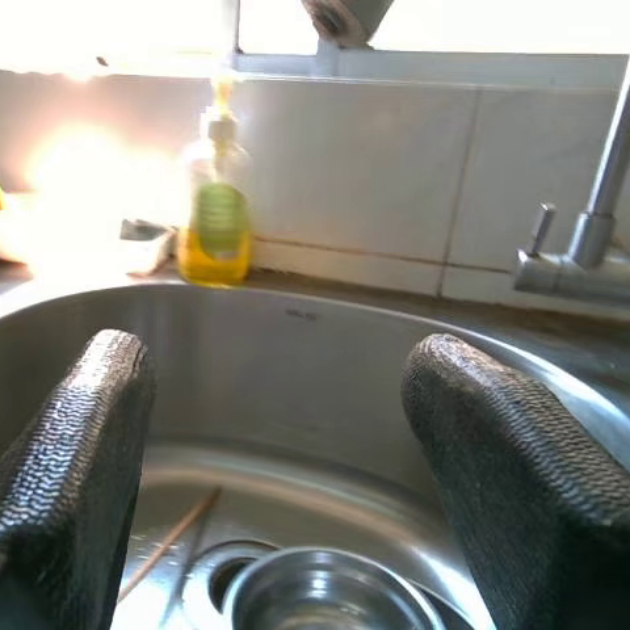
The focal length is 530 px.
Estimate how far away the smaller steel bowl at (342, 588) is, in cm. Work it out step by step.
Physical span ≈ 13.6 cm
Endpoints: (230, 588), (416, 588)
Span in the image = 416 - 230 = 186 px
Depth = focal length · physical span / span in the image = 530 · 13.6 / 186 = 38.8 cm
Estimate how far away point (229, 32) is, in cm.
59.0
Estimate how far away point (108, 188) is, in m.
0.592
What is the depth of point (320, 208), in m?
0.521
